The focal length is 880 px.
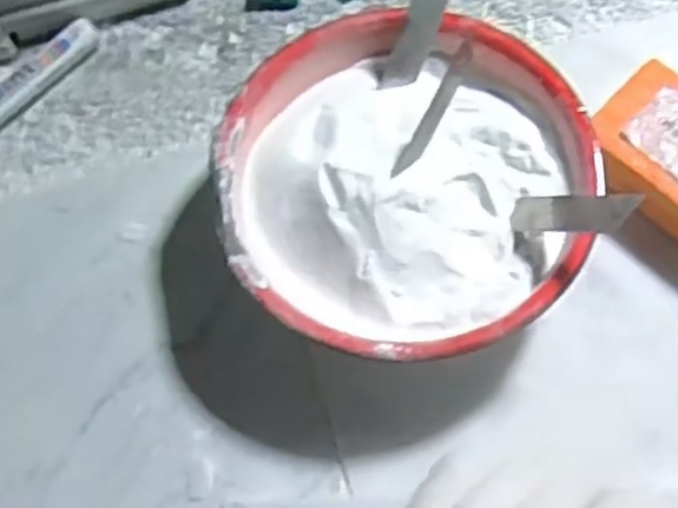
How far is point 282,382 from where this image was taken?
40.7 cm

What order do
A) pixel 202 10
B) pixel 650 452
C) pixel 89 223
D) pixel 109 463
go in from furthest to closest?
pixel 202 10, pixel 89 223, pixel 109 463, pixel 650 452

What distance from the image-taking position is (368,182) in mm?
384

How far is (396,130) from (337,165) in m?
0.034

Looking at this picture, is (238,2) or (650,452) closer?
(650,452)

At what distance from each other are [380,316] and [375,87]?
11.2 cm

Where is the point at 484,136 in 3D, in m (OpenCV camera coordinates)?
(0.068, -0.055, 0.406)

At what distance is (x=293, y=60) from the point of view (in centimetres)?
41.7

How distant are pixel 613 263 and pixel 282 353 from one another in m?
0.163

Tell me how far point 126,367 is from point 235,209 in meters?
0.089

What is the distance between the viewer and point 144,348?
1.383 feet

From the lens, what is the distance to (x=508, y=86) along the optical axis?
1.358ft

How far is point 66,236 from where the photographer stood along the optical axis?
0.451 meters

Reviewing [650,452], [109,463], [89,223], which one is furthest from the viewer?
[89,223]

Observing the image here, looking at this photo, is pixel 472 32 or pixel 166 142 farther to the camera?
pixel 166 142

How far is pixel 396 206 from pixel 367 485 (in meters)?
0.123

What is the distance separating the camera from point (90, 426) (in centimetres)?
41.0

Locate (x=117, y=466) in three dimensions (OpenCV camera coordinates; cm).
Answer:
(-9.4, 9.3, 40.0)

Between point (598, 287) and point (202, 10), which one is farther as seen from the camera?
point (202, 10)

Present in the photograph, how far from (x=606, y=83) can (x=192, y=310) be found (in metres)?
0.237

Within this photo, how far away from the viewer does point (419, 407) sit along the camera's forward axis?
39.7 cm

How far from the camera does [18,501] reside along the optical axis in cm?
40.0

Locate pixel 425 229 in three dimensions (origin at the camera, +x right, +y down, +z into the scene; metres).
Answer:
(0.038, -0.011, 0.384)
